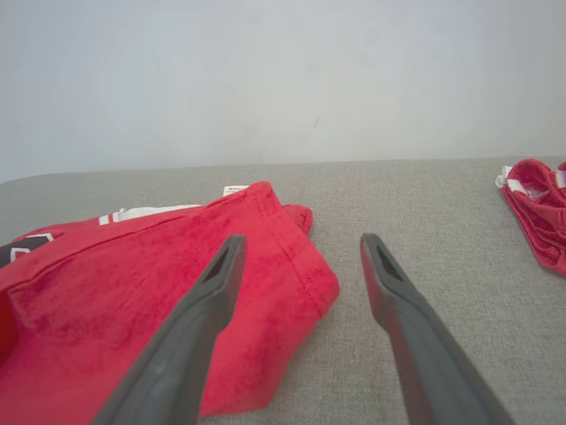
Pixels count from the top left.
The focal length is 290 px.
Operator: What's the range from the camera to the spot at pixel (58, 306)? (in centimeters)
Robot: about 18.2 cm
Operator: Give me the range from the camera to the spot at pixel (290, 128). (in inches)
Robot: about 20.3 in
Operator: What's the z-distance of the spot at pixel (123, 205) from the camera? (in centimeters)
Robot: about 32.9 cm
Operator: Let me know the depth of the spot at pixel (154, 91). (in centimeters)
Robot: about 53.0 cm
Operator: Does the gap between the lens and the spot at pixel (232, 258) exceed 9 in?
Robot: no
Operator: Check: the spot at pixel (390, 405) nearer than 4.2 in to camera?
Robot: no
